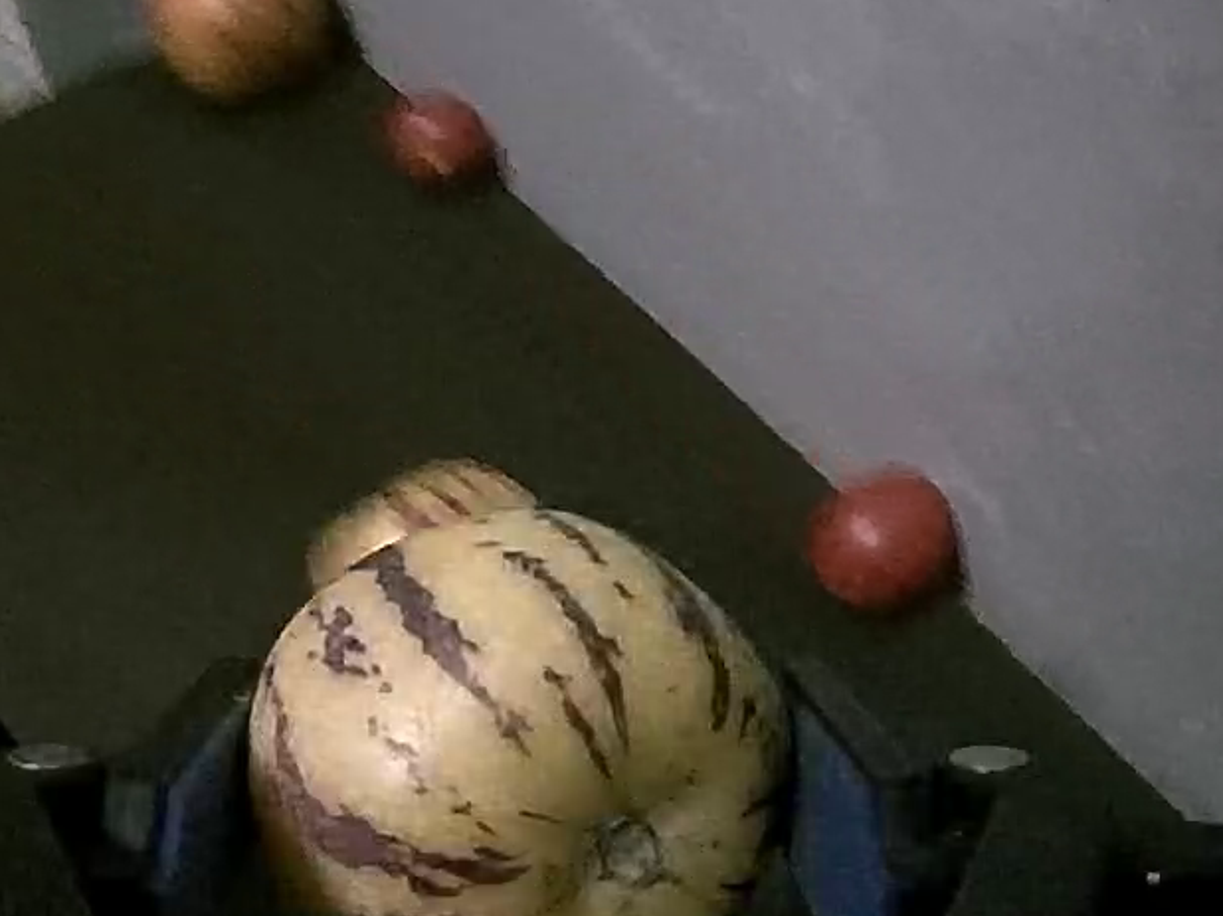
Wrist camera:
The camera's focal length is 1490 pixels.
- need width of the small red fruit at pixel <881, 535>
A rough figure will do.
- roughly 3 cm
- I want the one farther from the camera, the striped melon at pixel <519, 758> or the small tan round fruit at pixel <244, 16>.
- the small tan round fruit
